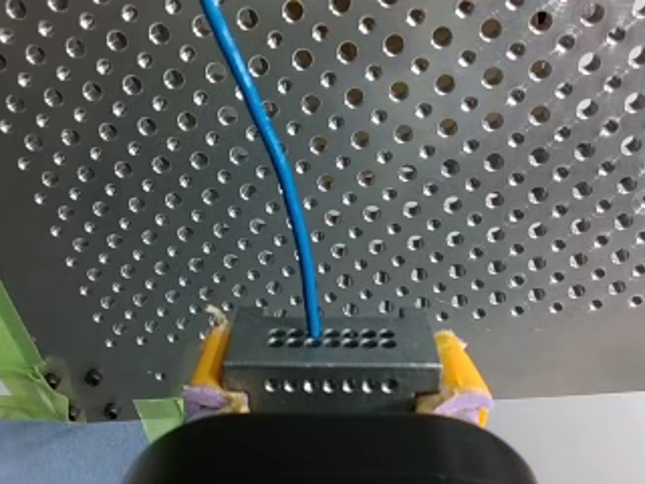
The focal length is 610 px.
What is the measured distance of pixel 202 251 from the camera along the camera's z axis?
0.33m

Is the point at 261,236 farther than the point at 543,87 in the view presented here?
Yes

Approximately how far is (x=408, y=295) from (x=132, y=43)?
0.612 feet

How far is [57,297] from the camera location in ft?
1.17

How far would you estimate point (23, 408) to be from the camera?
16.59 inches

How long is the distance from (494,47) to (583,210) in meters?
0.09

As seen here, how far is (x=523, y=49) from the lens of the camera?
26.1 centimetres

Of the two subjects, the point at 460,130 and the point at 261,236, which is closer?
the point at 460,130

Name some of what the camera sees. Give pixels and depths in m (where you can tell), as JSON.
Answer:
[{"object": "perforated worktop", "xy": [549, 152], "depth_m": 0.283}, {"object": "dark connector", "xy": [333, 349]}]

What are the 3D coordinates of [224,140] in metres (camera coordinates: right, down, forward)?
(-0.047, -0.049, 0.294)

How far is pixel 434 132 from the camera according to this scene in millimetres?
283

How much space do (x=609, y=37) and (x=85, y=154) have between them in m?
0.24

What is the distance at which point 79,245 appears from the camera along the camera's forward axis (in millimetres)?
337

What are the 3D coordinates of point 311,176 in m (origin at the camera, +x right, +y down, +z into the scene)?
(-0.005, -0.032, 0.300)

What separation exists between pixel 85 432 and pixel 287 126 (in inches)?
13.13

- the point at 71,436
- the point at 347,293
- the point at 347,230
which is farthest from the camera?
the point at 71,436

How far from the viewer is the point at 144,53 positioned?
0.28 metres

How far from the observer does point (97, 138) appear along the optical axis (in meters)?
0.30
